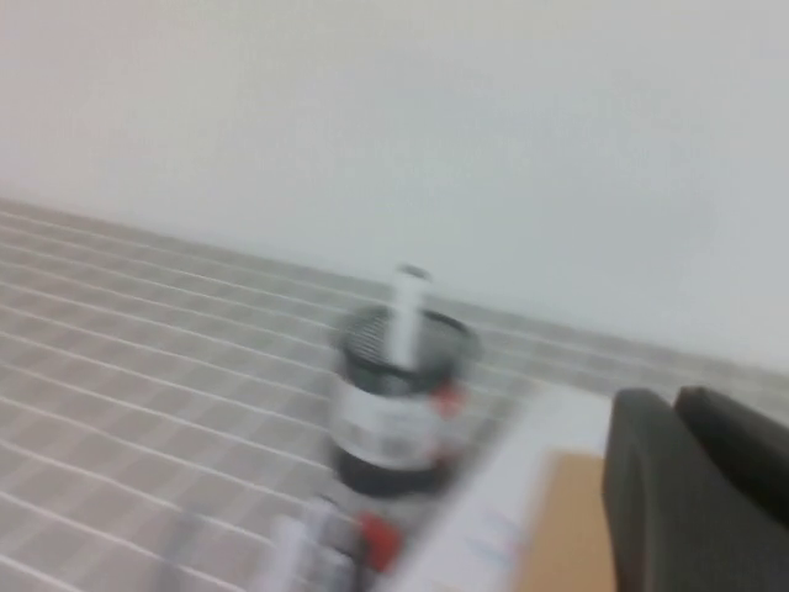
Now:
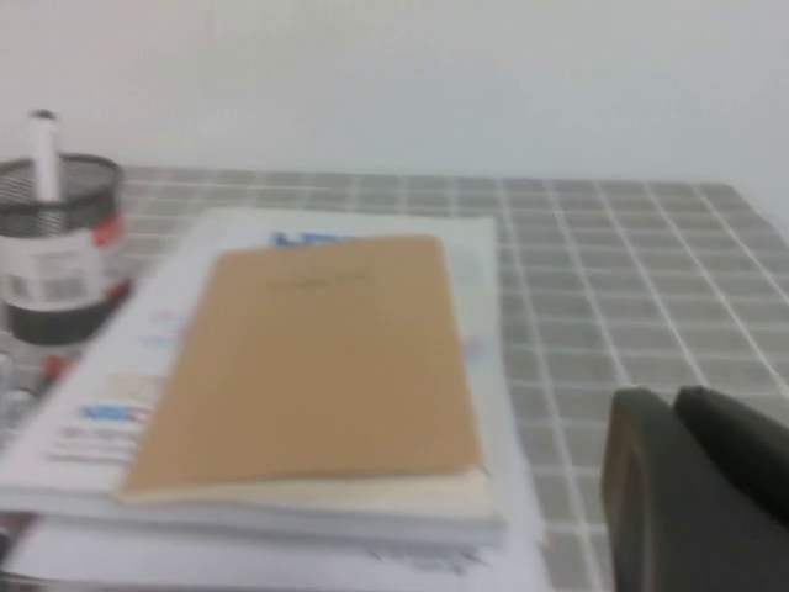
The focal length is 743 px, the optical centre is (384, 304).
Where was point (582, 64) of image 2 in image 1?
out of view
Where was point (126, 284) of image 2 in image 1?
[449, 450]
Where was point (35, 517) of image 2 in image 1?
out of view
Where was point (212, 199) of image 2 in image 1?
[529, 353]
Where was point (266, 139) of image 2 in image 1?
[595, 301]
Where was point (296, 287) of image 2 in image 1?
hidden
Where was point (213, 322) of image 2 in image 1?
[553, 549]
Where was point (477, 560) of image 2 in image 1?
out of view
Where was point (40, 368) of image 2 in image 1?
[356, 521]
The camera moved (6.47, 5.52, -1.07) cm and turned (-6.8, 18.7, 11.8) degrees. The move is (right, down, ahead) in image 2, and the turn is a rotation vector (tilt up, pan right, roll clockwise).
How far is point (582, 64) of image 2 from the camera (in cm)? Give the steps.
Match in image 1: out of view, so can't triangulate
Depth by eye ≈ 66.8 cm
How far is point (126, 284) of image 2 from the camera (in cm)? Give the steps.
Match in image 1: (449, 450)
Lens distortion: small
With the camera's turn undone = (449, 450) rotated by (6.8, -18.7, -11.8) degrees = (225, 371)
Disparity in x = 225 - 126 = 99 px
Pixels from centre = 225 - 384 = -159 px
Depth = (focal length × move right - pixels from centre × move ahead) / disparity = (743 × 6.47 - (-159) × (-1.07)) / 99 = (4807.21 - 170.13) / 99 = 4637.08 / 99 = 46.8 cm
